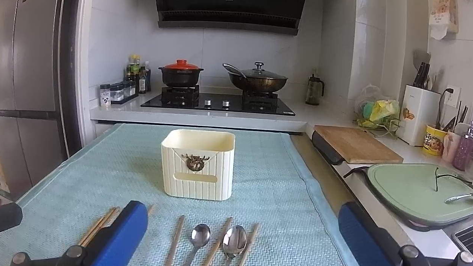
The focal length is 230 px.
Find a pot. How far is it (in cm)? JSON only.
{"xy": [259, 80], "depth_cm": 112.1}
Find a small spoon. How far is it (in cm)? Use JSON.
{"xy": [200, 234], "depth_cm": 38.4}
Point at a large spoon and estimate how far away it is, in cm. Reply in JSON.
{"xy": [236, 237], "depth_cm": 38.3}
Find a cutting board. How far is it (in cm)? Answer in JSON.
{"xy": [355, 145], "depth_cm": 69.6}
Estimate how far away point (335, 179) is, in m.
0.648
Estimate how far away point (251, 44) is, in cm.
143.9
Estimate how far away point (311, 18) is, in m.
1.384
